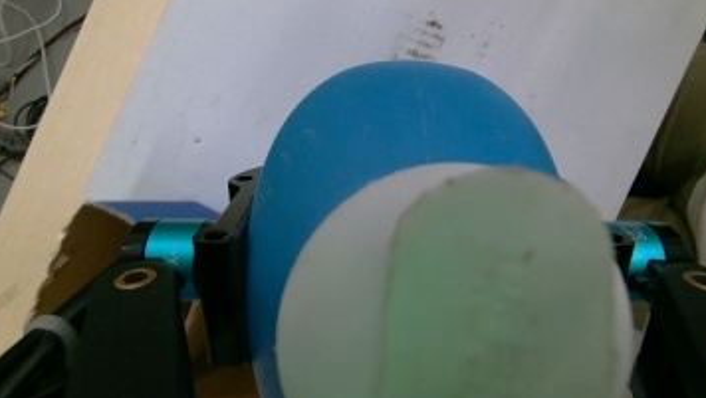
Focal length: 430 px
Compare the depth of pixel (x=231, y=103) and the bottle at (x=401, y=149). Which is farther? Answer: Of pixel (x=231, y=103) and the bottle at (x=401, y=149), the more distant from the viewpoint is pixel (x=231, y=103).
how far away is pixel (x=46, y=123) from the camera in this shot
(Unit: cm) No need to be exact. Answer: From the lens, pixel (x=46, y=123) is about 47cm away.
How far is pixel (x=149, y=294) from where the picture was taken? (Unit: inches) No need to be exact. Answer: Pixel (x=149, y=294) sits 3in from the camera.
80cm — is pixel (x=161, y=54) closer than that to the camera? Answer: yep
